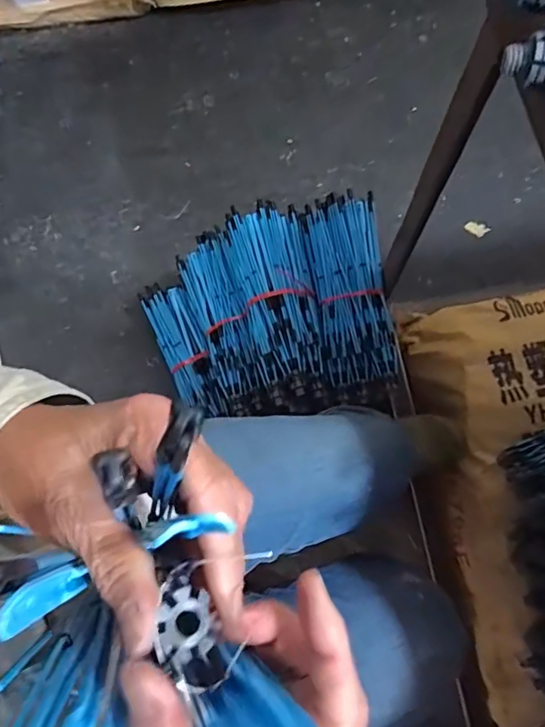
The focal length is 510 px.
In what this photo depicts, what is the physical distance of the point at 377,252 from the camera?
76.8 centimetres

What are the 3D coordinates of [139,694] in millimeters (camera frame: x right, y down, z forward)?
(-38, 94, 144)

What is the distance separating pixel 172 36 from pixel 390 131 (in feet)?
1.866

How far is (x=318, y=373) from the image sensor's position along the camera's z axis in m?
0.754

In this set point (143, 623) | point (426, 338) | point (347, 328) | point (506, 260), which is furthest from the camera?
point (506, 260)

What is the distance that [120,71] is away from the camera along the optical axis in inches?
47.10

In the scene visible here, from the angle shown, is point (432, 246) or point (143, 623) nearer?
point (143, 623)

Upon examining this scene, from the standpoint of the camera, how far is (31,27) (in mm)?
1219

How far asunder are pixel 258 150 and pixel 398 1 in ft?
1.665

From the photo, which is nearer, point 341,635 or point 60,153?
point 341,635

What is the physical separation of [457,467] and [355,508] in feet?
1.289

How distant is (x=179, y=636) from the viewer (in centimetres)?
16.4

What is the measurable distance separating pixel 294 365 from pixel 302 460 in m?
0.307

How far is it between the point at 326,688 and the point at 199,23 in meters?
1.407

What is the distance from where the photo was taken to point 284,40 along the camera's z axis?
1.228 meters

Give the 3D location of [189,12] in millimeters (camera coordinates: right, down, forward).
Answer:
(-199, -837, 1209)

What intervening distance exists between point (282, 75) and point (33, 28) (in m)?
0.613

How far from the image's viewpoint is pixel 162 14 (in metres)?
1.203

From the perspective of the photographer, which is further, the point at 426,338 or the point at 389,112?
the point at 389,112

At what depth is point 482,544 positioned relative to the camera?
76.4 cm

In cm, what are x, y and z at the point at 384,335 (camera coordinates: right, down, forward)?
(16.7, -4.1, 75.5)

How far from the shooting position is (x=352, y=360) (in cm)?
75.7

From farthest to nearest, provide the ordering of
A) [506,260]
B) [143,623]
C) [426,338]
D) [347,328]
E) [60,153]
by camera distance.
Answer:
1. [60,153]
2. [506,260]
3. [426,338]
4. [347,328]
5. [143,623]
